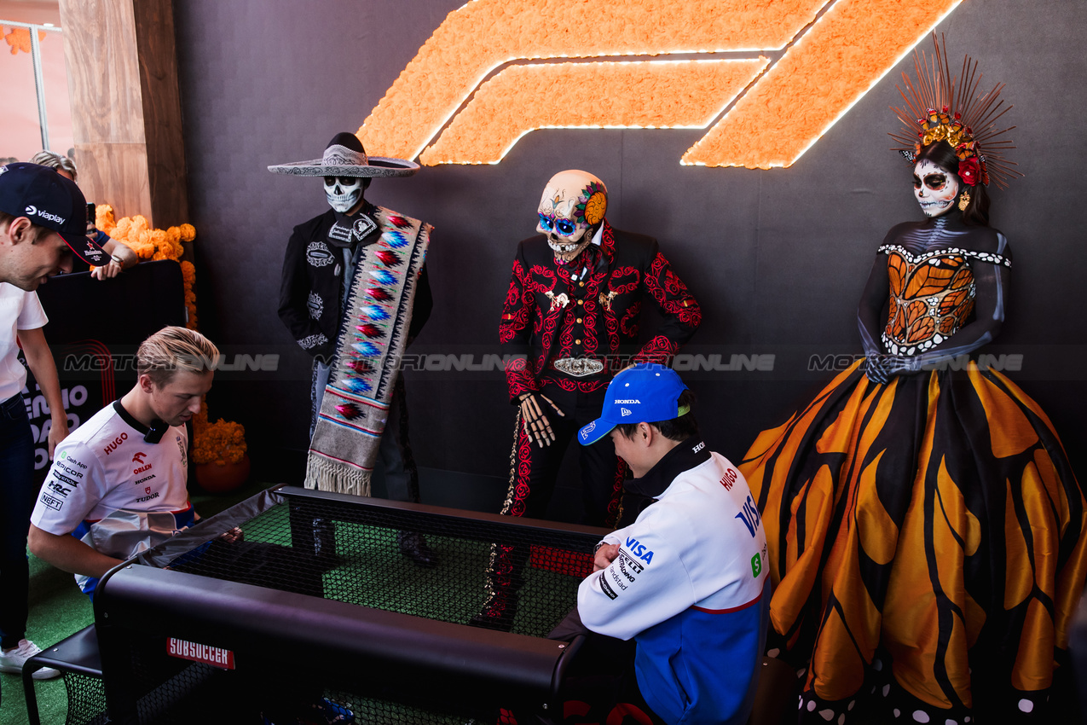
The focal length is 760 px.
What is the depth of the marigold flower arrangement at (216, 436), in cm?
371.9
